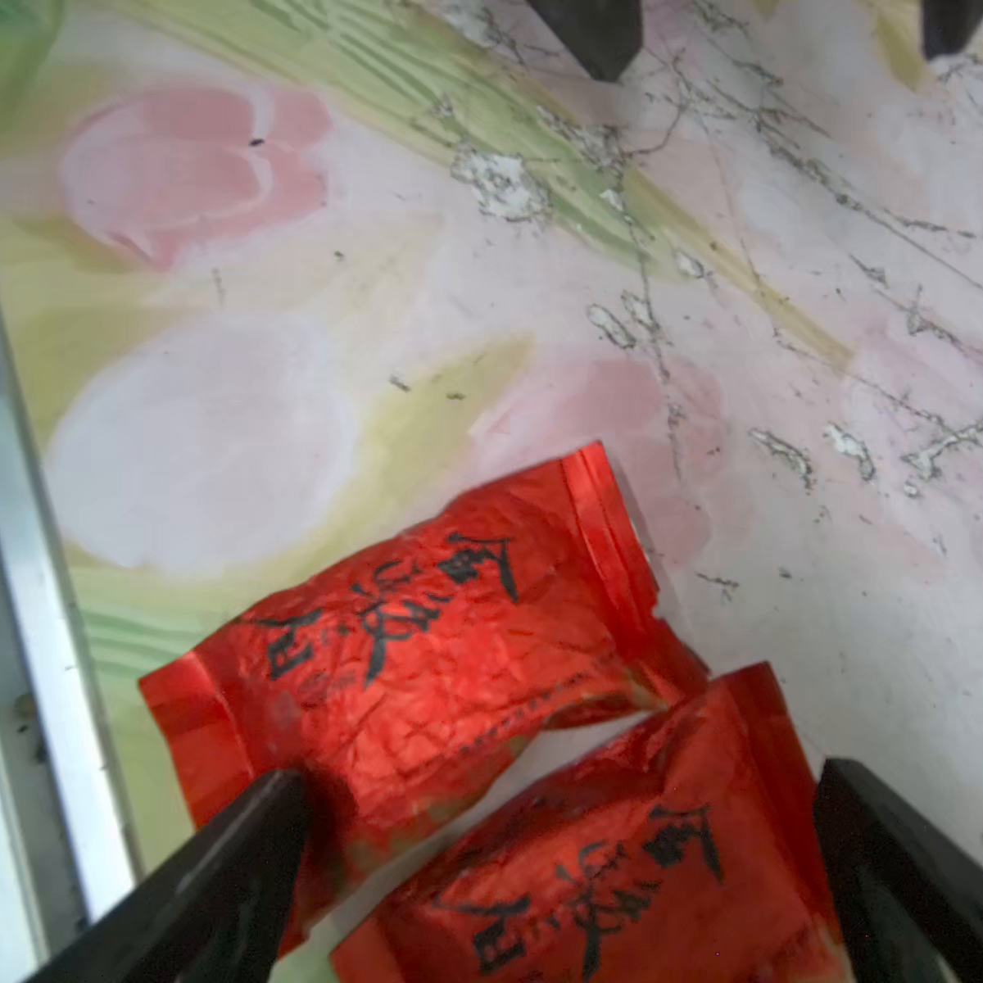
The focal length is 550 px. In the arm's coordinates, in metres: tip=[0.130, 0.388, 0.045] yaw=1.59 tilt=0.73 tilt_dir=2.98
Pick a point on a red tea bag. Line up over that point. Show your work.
Red tea bag: at (391, 677)
Spot straight below the gripper: (535, 755)
Error right in the image: about -0.030 m
Error up in the image: about 0.019 m
Image right, in the arm's axes = (cos(yaw), sin(yaw)) = (cos(1.59), sin(1.59)) = (-0.019, 1.000)
Image up, in the arm's axes = (-sin(yaw), cos(yaw)) = (-1.000, -0.019)
Move = error right * image right + error up * image up = -0.030 * (-0.019, 1.000) + 0.019 * (-1.000, -0.019) = (-0.018, -0.030) m
Goal = tip + move = (0.130, 0.388) + (-0.018, -0.030) = (0.112, 0.358) m
Length of the move = sqrt((-0.018)^2 + (-0.030)^2) = 0.035 m
Lined up already (within 0.02 m)? 0.035 >= 0.02, so no
